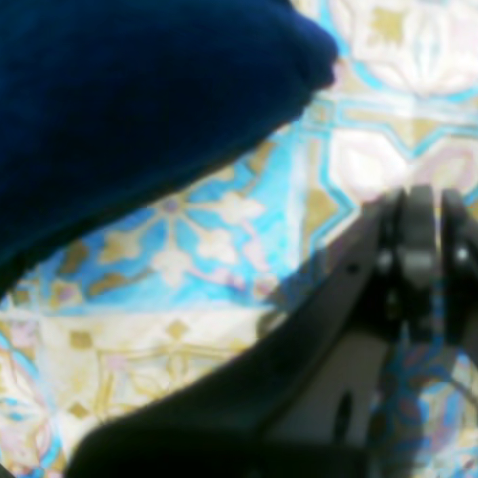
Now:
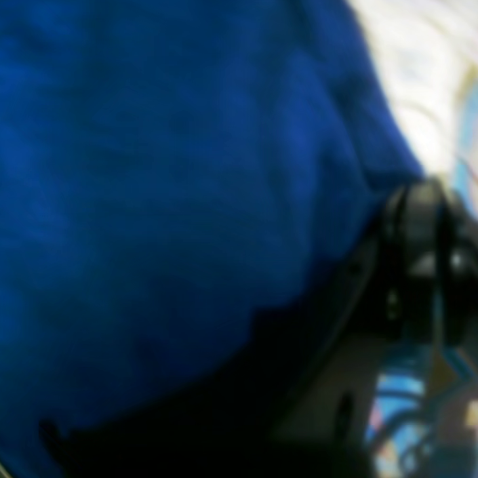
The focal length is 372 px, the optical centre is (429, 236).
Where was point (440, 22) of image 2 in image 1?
out of view
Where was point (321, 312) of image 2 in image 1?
on the gripper
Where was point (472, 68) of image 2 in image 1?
out of view
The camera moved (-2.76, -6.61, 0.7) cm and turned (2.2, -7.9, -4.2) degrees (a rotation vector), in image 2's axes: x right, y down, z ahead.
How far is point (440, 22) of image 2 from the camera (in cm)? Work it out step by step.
In image 1: out of view, so can't triangulate
Depth by eye: about 12.4 cm
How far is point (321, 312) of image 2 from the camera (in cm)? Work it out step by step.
In image 1: it moves with the camera, so can't triangulate
Depth by eye: about 7.1 cm
